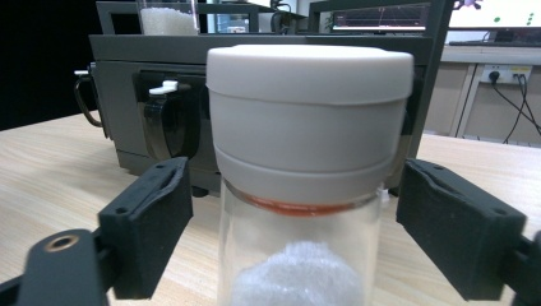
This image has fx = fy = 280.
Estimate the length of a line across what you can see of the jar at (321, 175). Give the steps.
Actual size ≈ 4.8 cm
Edge pixels: (221, 175), (387, 175)
Apparent size = 387 - 221 = 166 px
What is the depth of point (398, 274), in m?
0.184
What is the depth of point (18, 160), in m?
0.335
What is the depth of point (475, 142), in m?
0.450
